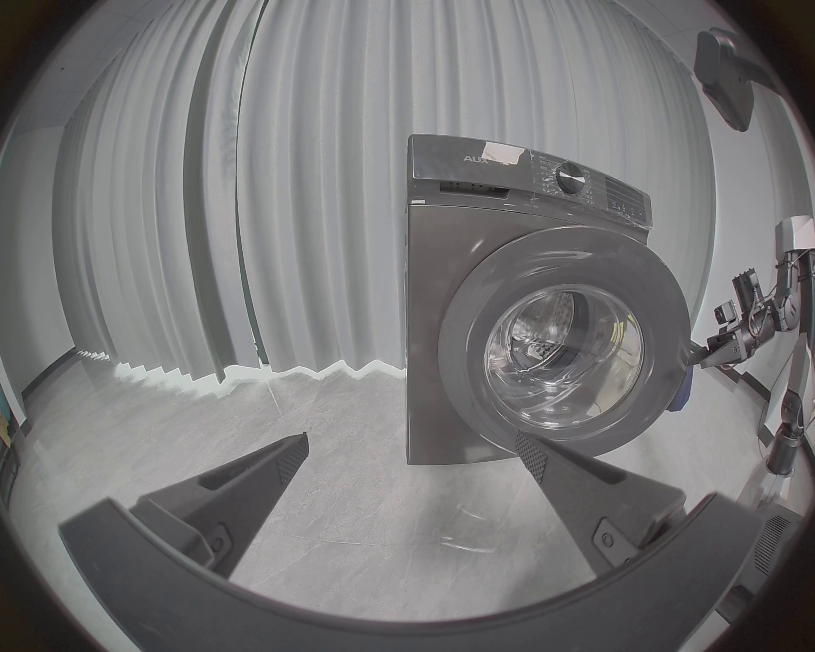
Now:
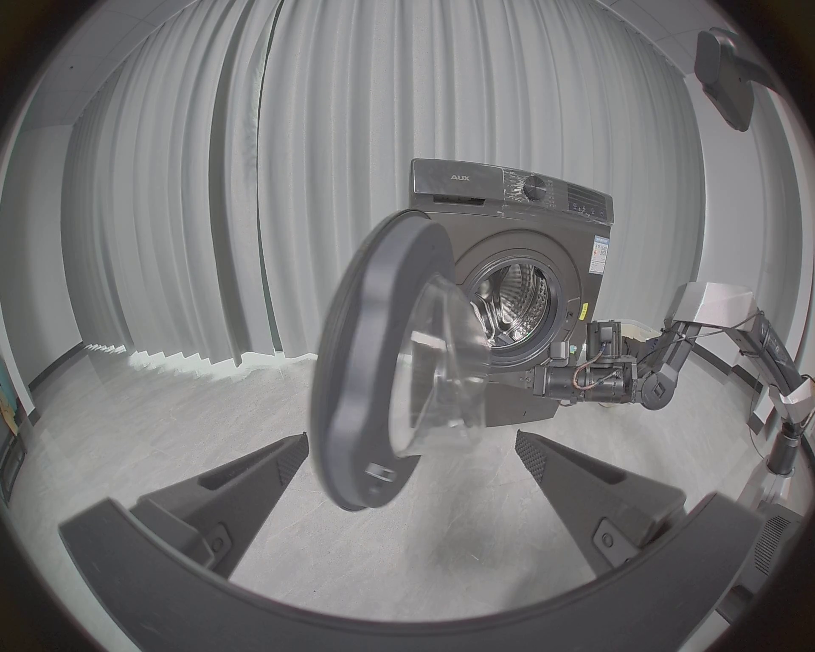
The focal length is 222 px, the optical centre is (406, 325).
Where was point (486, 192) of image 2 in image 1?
[510, 180]
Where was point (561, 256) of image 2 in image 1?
[597, 265]
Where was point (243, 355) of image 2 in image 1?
[227, 369]
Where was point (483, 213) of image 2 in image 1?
[506, 207]
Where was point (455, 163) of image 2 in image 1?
[468, 140]
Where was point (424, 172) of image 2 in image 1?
[426, 150]
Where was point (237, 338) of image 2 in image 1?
[218, 352]
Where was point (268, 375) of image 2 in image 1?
[253, 392]
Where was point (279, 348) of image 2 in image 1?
[265, 360]
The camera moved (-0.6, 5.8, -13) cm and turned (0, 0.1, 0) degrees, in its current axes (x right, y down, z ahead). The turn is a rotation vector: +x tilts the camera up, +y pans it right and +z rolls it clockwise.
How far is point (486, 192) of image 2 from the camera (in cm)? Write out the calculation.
Match in image 1: (510, 180)
Lens distortion: too large to triangulate
Estimated depth ≈ 44.1 cm
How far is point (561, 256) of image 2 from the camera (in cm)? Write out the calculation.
Match in image 1: (597, 265)
Lens distortion: too large to triangulate
Estimated depth ≈ 51.0 cm
